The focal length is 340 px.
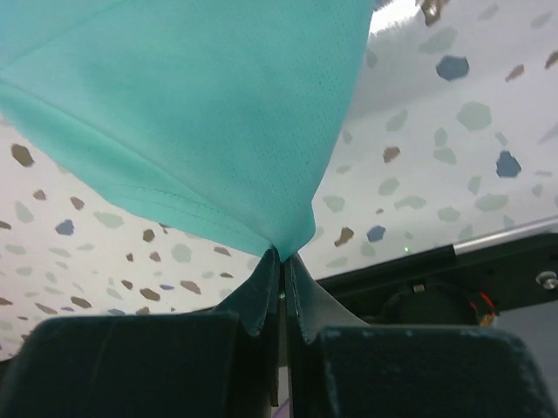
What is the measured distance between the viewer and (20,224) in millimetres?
248

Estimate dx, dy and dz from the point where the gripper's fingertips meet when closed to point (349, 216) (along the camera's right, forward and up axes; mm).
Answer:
(44, 81, 17)

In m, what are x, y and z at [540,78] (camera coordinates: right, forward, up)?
(0.126, 0.168, 0.067)

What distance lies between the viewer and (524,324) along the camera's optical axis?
0.30m

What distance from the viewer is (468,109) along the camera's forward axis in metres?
0.18

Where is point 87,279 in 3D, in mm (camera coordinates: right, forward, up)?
(-168, 288, -55)

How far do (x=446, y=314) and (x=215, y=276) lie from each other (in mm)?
258

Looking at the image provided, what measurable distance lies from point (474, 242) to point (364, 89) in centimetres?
14.1

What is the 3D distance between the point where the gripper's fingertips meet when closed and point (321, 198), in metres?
0.08

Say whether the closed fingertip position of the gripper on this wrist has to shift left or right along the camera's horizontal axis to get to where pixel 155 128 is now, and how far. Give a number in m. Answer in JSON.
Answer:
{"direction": "left", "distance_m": 0.067}

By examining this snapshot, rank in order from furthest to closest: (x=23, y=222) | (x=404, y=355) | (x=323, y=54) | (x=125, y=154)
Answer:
(x=23, y=222) → (x=125, y=154) → (x=323, y=54) → (x=404, y=355)

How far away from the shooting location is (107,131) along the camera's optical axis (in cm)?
18.3

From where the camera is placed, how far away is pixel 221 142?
171 mm

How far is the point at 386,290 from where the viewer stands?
26.3 centimetres

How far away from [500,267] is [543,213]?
0.05 metres

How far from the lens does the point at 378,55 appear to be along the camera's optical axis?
0.537ft

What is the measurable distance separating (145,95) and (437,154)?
0.535 ft

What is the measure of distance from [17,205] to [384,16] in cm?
26.0

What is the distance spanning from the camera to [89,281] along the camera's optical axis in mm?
289

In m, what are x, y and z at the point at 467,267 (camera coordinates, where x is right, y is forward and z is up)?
(0.131, 0.246, -0.039)

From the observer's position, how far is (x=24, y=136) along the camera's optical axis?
0.20m

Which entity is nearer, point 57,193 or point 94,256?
point 57,193

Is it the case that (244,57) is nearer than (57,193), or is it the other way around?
(244,57)

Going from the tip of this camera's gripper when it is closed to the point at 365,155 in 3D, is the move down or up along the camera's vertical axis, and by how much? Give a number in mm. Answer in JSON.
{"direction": "up", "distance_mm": 52}

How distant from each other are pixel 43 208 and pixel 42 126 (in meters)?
0.07

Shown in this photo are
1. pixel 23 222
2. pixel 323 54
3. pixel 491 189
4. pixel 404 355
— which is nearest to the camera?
pixel 404 355
